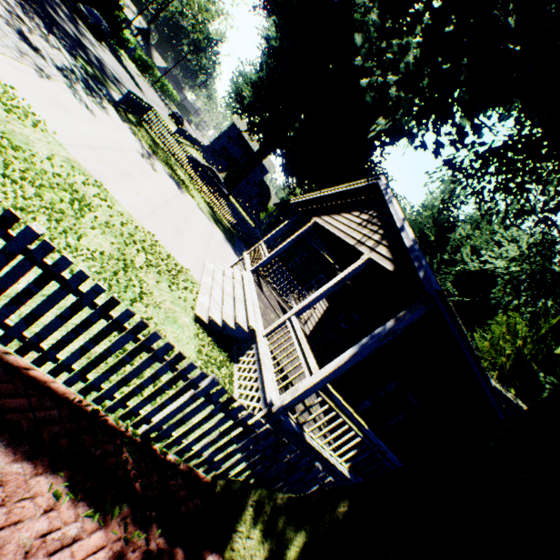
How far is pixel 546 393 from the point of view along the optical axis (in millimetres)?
14555

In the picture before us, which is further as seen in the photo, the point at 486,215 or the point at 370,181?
the point at 486,215

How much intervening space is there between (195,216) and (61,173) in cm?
899

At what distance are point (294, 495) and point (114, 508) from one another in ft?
7.05

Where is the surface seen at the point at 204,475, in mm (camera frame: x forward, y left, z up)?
(4349, 1136, -2928)

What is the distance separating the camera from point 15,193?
485 cm

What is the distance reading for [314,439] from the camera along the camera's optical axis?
19.3 feet

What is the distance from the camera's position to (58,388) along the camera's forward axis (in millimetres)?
3361

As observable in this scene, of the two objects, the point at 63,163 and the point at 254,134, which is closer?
the point at 63,163

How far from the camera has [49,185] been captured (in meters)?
5.88

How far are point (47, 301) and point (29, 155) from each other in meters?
4.80

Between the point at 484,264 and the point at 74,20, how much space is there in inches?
1909

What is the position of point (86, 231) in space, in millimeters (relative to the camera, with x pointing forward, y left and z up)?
(5937, 3898, 977)

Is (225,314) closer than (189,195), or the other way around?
(225,314)

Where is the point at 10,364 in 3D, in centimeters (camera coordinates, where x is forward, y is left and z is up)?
(310, 284, -89)

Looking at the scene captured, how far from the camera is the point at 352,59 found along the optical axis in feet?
101

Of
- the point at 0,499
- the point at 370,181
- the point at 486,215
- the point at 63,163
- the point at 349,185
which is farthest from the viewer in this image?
the point at 486,215

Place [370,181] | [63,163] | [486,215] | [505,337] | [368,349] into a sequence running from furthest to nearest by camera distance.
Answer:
[486,215] → [505,337] → [370,181] → [63,163] → [368,349]

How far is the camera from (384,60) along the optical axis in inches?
145

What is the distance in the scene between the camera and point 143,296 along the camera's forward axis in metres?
5.99

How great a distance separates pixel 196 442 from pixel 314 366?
2.51 meters

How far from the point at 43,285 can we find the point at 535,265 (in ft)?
56.0

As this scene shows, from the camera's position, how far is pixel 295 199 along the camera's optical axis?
14141mm
